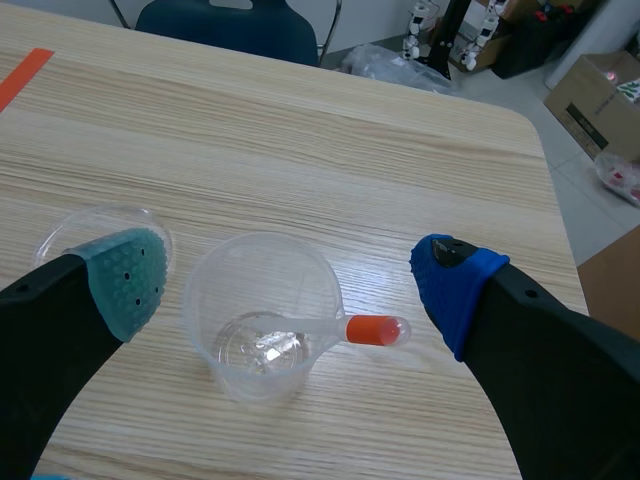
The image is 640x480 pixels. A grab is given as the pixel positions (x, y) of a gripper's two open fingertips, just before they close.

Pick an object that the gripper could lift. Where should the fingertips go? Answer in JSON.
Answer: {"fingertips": [[195, 380], [350, 281]]}

